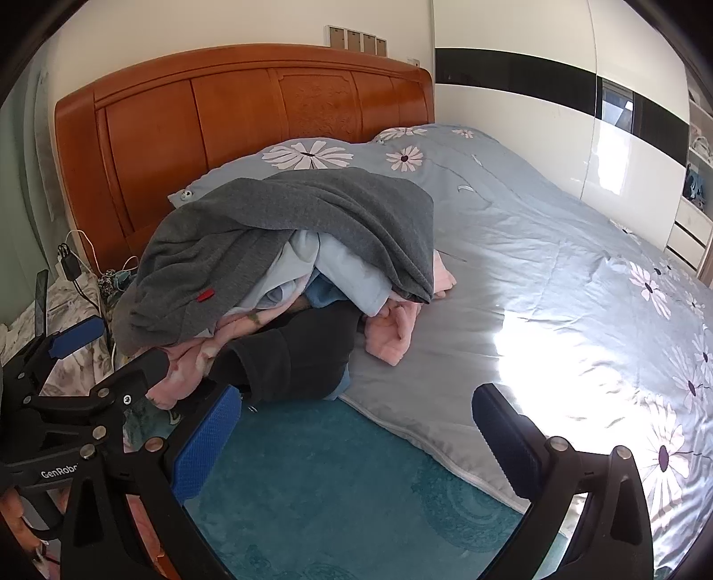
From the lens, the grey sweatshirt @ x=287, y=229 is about 27.6 centimetres away.
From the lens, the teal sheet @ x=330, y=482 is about 25.7 centimetres away.
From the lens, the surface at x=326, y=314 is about 32.2 centimetres away.
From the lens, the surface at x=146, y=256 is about 26.0 centimetres away.
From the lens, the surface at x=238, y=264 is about 26.4 centimetres away.
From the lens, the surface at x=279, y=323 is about 30.0 centimetres away.
